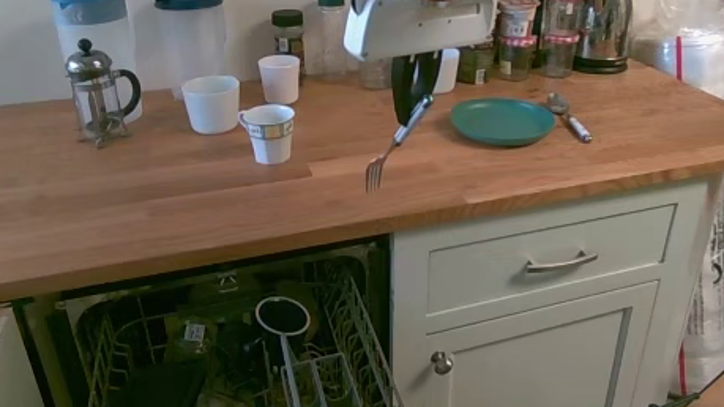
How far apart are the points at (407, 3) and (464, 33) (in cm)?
10.1
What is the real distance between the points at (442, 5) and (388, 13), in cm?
7.4
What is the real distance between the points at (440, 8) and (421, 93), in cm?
10.9
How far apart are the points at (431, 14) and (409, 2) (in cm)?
3.9
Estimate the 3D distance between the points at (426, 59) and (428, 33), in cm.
4.0
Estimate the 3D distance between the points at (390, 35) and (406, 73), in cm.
6.4
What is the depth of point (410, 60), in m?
0.733
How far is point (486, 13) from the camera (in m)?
0.757
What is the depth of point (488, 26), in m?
0.767
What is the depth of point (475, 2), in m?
0.742
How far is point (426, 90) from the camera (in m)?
0.770
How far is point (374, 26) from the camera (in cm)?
67.1
